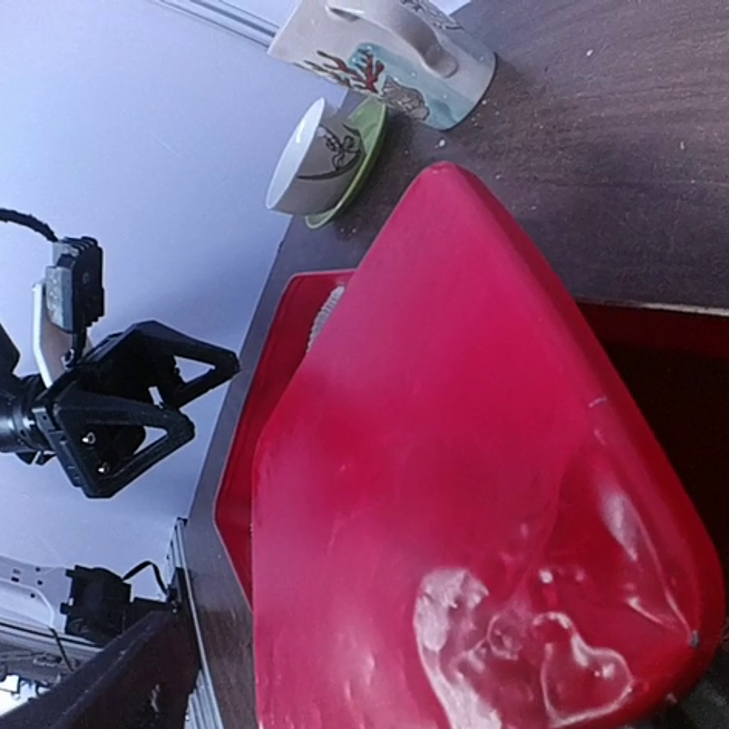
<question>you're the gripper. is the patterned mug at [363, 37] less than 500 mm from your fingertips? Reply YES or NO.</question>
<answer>YES</answer>
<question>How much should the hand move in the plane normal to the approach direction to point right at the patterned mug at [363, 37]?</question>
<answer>25 mm left, 161 mm up</answer>
